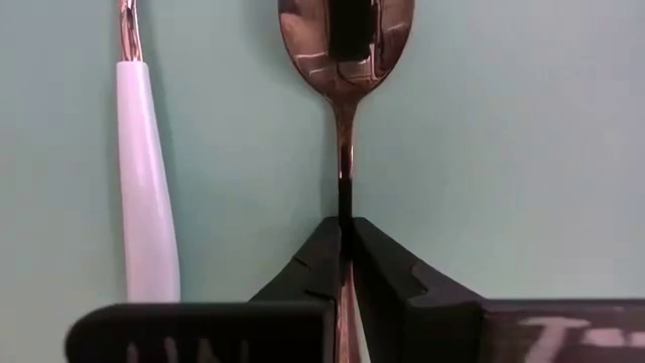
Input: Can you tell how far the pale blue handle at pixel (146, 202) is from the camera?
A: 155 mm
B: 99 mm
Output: B: 99 mm
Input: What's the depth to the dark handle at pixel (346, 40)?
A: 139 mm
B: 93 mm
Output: B: 93 mm
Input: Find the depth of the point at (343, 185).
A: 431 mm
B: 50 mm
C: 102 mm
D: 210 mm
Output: C: 102 mm
